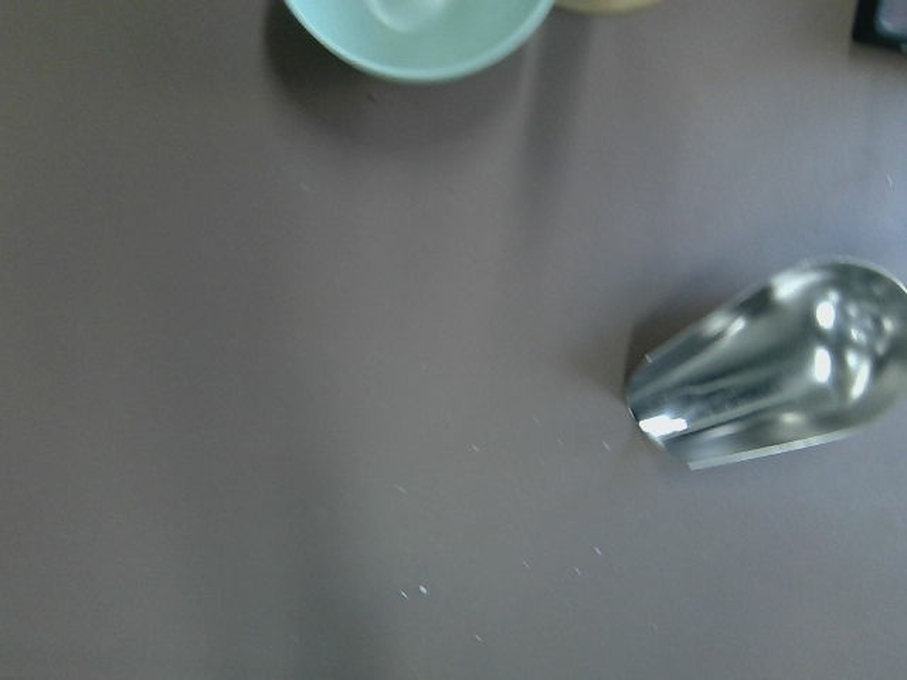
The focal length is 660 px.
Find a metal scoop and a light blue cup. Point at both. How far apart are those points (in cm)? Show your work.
Metal scoop: at (795, 364), depth ~ 35.7 cm
Light blue cup: at (407, 41), depth ~ 33.6 cm
Offset across the image ~ 26.8 cm
Depth offset = 35.7 - 33.6 = 2.1 cm
Distance = sqrt(offset across the image**2 + depth offset**2) = sqrt(26.8**2 + 2.1**2) = 26.9 cm
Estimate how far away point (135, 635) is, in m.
0.354
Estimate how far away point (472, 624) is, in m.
0.375
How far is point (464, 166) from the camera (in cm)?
35.2
